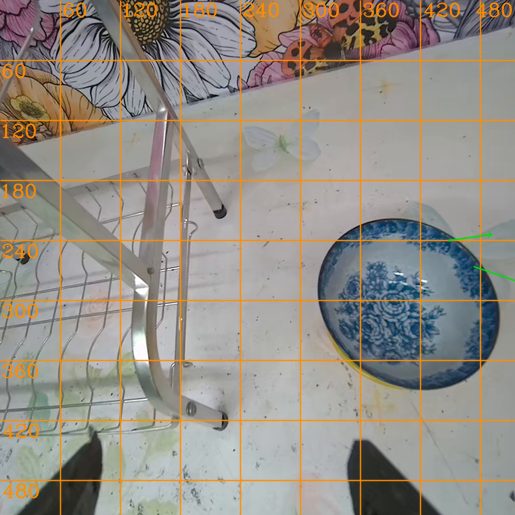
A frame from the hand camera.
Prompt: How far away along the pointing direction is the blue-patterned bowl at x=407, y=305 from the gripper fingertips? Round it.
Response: about 17 centimeters

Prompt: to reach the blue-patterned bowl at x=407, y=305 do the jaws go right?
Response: yes

